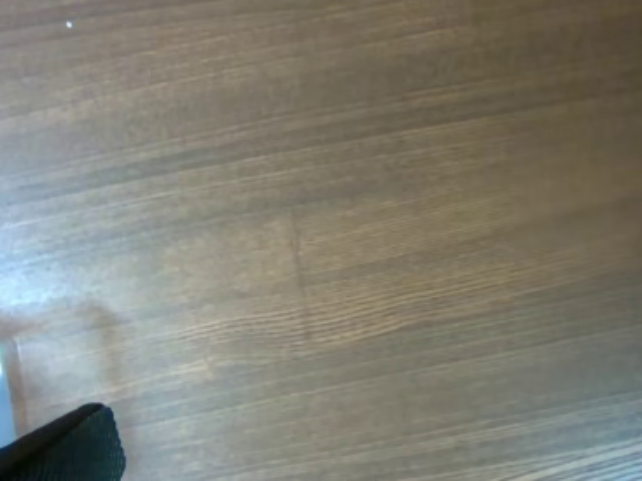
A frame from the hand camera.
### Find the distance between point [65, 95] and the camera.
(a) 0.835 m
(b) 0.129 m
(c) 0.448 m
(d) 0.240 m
c

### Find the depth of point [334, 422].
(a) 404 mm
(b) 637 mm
a

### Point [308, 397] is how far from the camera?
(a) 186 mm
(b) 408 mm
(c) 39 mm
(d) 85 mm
b

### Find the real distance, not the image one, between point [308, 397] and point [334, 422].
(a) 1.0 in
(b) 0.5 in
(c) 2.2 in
a

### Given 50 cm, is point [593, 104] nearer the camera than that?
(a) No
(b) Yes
b

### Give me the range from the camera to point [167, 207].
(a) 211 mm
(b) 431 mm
b

